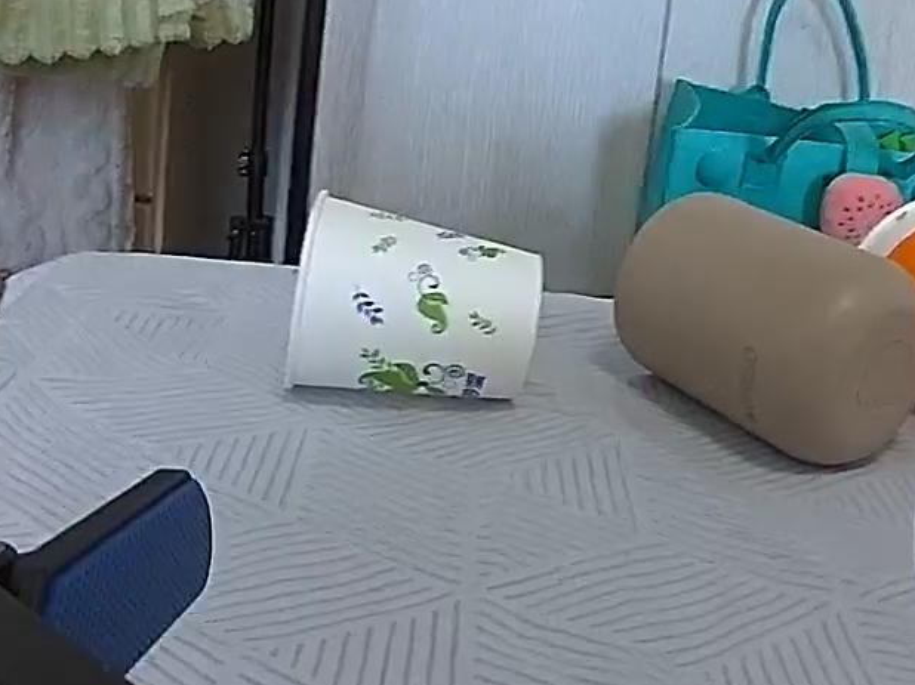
width of the white leaf-print paper cup near [394, 302] less than 60mm? Reply YES or NO.

NO

If the robot picked up the white leaf-print paper cup near [394, 302], would it need to carry it left or right to reach the teal bag near [748, 148]?

right

If the robot picked up the beige cup near [773, 321] and carried it over to the teal bag near [748, 148], would it move up or down in the image?

up

Which vertical direction in the frame gets the teal bag near [748, 148] over to the white leaf-print paper cup near [394, 302]?

down

In camera depth, does carrying the beige cup near [773, 321] to the teal bag near [748, 148] take it farther from the lens or closer to the lens?

farther

Pretend the robot grabs the beige cup near [773, 321] and brings it to the white leaf-print paper cup near [394, 302]. Does the gripper carry it left or right in the frame?

left

Would getting the teal bag near [748, 148] to the white leaf-print paper cup near [394, 302] involve moving it closer to the camera or farther from the camera?

closer

